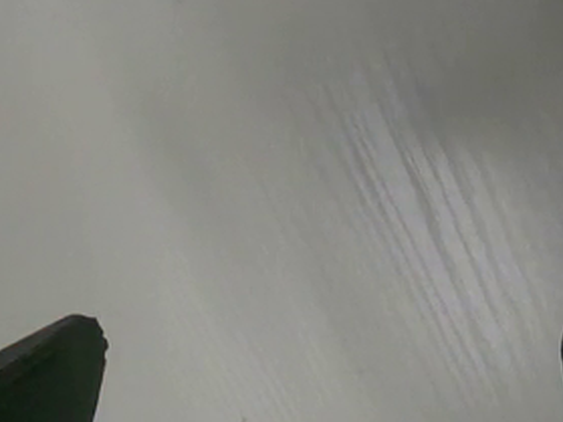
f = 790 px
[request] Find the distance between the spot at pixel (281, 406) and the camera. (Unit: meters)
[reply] About 0.230 m.
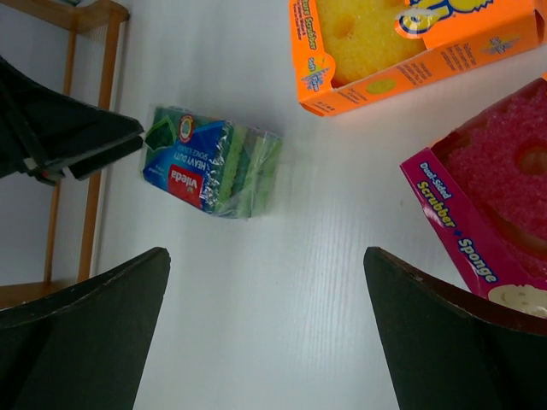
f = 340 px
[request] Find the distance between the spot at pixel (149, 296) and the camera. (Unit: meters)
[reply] About 0.127 m.
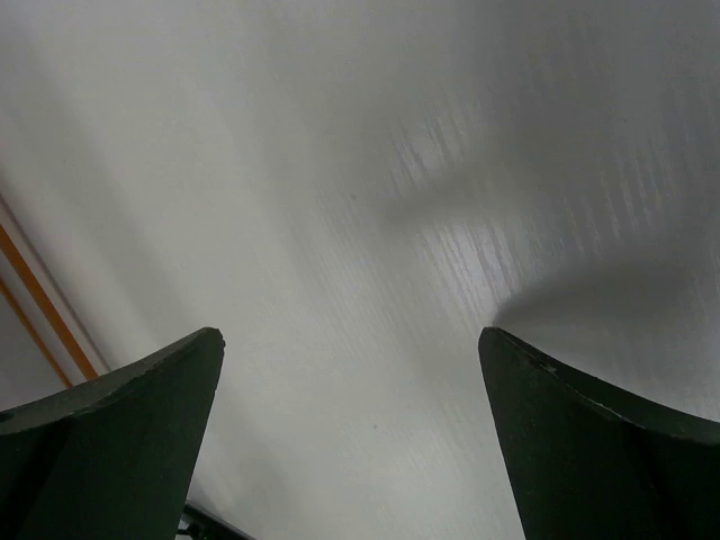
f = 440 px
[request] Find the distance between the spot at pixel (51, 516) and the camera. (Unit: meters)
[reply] About 0.069 m.
